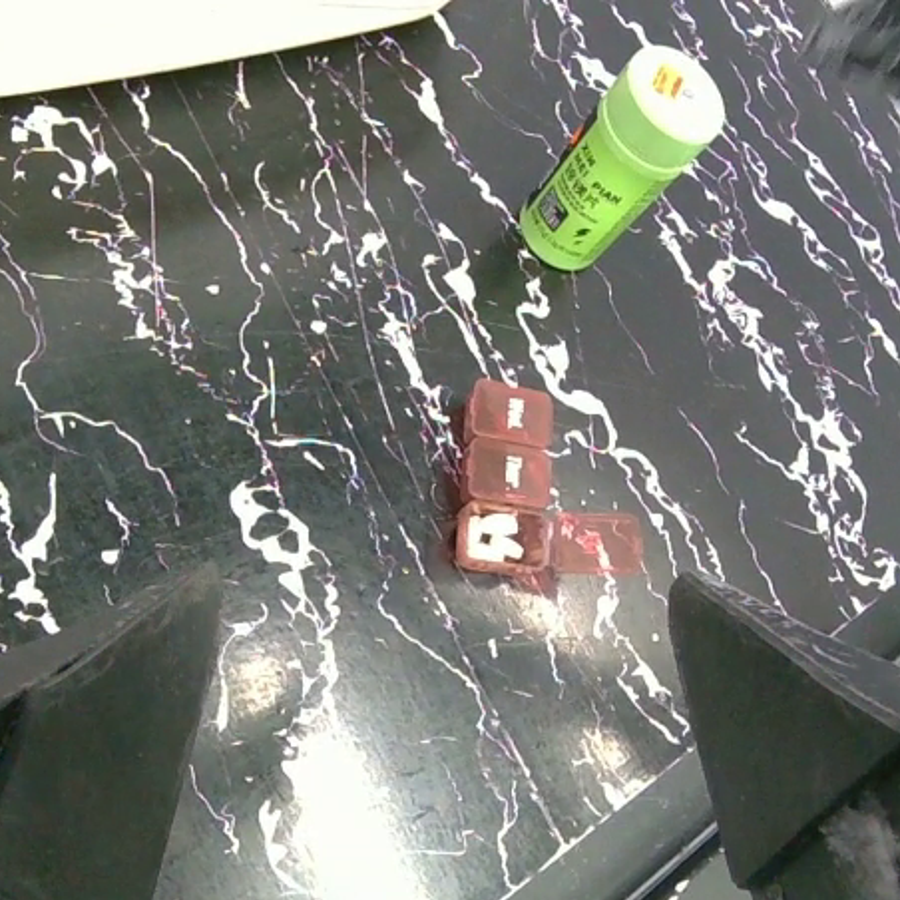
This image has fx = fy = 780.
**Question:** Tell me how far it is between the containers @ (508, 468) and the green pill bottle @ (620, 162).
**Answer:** 5.7 in

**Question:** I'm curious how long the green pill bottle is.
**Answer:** 4.6 in

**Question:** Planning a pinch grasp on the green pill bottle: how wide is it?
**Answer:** 1.9 in

